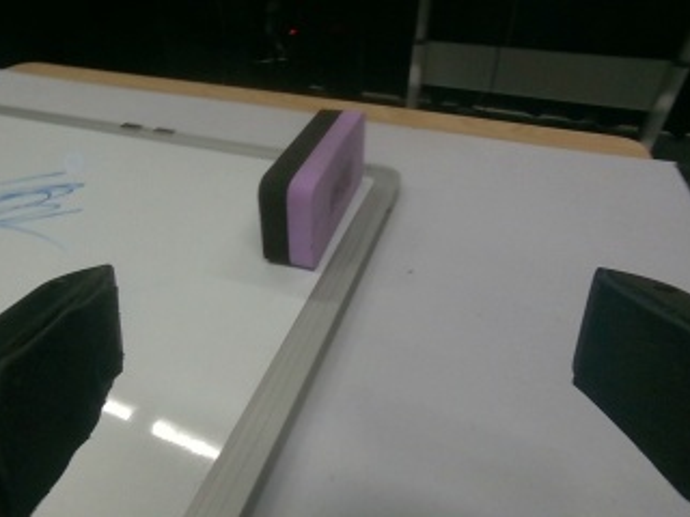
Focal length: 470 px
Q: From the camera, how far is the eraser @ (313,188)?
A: Around 22.0 cm
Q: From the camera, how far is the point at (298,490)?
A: Around 16.7 cm
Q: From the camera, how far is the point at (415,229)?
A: Around 30.0 cm
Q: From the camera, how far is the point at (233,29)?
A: Around 173.1 cm
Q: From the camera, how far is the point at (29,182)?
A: Around 31.0 cm
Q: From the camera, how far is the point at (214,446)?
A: Around 17.0 cm
